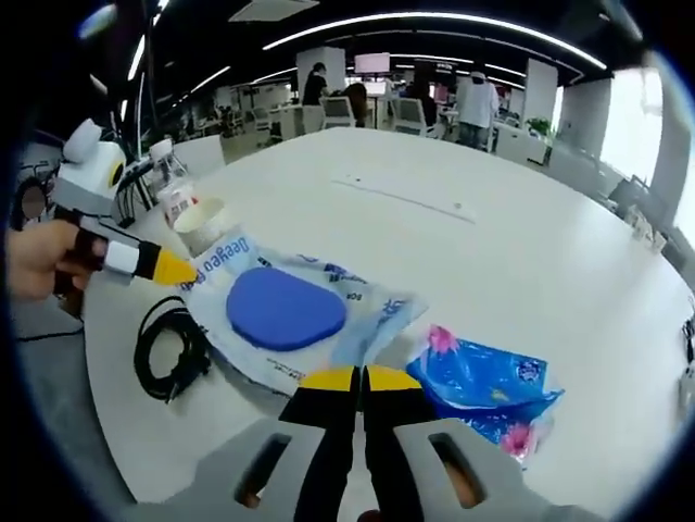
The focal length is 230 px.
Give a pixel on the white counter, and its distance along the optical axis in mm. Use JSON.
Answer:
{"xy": [521, 261], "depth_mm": 261}

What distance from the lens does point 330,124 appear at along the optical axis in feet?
8.352

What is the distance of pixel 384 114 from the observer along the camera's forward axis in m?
2.990

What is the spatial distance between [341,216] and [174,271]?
243 millimetres

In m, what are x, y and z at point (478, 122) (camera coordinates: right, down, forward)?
(1.256, -1.489, 1.813)

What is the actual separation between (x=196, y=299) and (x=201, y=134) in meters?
6.283

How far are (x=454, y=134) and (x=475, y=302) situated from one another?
108.98 inches

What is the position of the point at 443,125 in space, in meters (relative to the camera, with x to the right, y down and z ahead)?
(1.032, -1.681, 2.263)

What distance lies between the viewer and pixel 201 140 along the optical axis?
1.464 m

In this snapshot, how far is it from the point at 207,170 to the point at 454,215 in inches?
82.61

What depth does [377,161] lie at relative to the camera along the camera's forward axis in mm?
542

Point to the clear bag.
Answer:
[288,321]

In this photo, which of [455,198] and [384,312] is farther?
[455,198]

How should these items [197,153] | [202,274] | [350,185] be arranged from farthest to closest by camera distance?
1. [197,153]
2. [350,185]
3. [202,274]

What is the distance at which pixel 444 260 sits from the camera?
265 mm

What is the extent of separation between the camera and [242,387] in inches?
6.11

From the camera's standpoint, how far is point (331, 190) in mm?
410

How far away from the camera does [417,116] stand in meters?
2.053

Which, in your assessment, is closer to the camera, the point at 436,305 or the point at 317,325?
the point at 317,325
